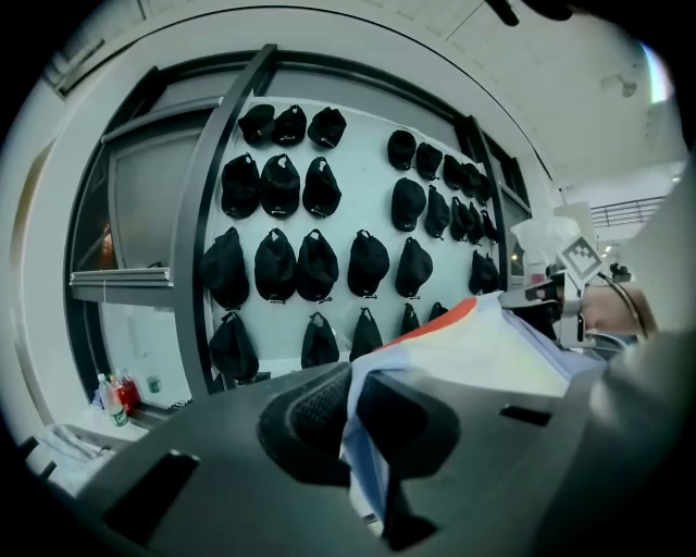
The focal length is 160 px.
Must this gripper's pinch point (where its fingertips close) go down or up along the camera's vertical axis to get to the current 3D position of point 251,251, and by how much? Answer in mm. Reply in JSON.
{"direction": "up", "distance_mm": 151}

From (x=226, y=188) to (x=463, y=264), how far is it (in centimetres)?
117.9

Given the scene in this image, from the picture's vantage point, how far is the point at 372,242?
581 mm

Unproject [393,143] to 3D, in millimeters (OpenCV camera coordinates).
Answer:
(217, -672, 656)

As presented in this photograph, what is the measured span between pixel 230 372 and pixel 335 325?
0.413 meters

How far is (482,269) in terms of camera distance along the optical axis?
2.625 ft

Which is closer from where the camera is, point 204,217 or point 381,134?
point 204,217

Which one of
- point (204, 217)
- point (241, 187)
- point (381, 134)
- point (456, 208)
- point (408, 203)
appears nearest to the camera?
point (204, 217)

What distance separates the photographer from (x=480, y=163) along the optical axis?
0.923 m

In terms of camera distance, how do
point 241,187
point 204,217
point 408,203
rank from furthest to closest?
point 408,203 → point 241,187 → point 204,217

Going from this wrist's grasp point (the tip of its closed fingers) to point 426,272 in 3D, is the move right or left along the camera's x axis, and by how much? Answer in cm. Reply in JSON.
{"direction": "right", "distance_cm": 30.5}

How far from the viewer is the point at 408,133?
25.77 inches

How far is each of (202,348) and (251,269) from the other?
317mm

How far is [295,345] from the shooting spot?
1.883 feet

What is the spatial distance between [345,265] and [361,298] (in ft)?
0.483

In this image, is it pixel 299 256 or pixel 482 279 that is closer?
pixel 299 256

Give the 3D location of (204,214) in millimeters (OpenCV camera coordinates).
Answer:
(-471, -210, 412)

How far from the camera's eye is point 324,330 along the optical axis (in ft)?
1.860

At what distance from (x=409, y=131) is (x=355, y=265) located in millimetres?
915

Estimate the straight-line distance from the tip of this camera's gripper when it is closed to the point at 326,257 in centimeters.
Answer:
47.1

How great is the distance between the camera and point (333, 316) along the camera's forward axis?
620mm

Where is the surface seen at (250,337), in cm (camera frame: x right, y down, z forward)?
(-35.8, 21.5, 52.5)

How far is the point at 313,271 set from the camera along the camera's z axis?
501 millimetres

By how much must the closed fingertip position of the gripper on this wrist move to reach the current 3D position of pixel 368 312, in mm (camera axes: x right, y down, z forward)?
(68, 82, 533)

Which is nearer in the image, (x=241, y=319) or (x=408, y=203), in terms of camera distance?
(x=241, y=319)

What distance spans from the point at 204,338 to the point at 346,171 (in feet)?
2.758

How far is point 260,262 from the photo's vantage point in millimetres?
463
